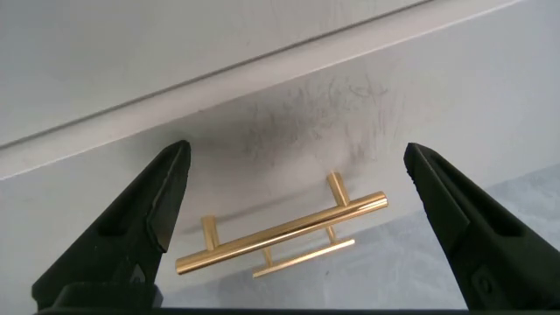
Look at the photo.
which is deeper the spot at pixel 80,13 or the spot at pixel 409,290 -> The spot at pixel 409,290, it's more distant.
Taking the spot at pixel 22,17 as the closer one, how much farther is the spot at pixel 440,265? Answer in cm. Round it. -> 44 centimeters behind.
What depth does the camera see the spot at pixel 24,29 at? Answer in cm. Round it. -> About 11 centimeters.
Of the spot at pixel 360,295 and the spot at pixel 122,28, which has the smaller depth? -> The spot at pixel 122,28.
